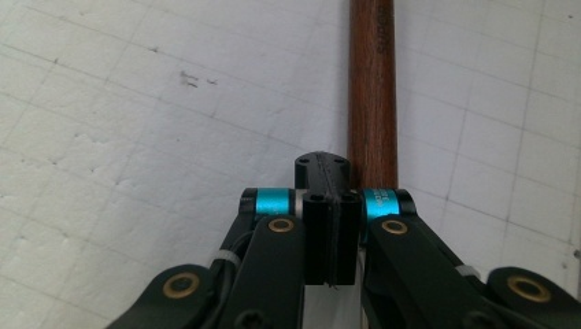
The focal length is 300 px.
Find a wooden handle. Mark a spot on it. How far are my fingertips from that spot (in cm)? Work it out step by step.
Where the fingertips would meet: pixel (316, 184), depth ≈ 11.4 cm
Wooden handle: pixel (372, 147), depth ≈ 9.2 cm
Ahead = object depth - fingertip depth = 9.2 - 11.4 = -2.2 cm
Right of the fingertips ≈ 1.6 cm
Down from the fingertips ≈ -1.3 cm
Straight-line distance = √(ahead² + right² + down²) = √((-2.2)² + 1.6² + (-1.3)²) = 3.0 cm
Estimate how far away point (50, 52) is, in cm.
12.4
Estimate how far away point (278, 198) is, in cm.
7.6
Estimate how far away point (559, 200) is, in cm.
11.4
